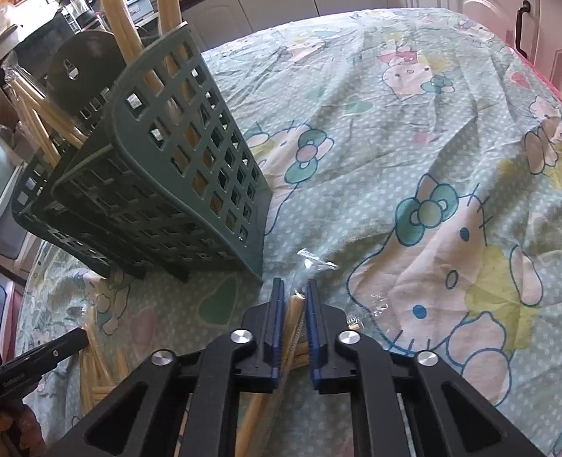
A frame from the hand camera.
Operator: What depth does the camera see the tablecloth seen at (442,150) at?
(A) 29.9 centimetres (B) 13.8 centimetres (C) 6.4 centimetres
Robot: (B)
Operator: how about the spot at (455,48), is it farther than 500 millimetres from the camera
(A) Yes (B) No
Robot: (B)
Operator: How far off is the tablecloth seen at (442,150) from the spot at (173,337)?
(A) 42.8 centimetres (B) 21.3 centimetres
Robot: (B)
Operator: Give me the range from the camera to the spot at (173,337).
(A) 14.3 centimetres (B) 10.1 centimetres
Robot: (A)
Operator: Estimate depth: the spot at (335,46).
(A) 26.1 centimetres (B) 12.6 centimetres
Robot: (A)
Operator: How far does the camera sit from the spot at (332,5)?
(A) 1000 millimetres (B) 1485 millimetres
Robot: (A)
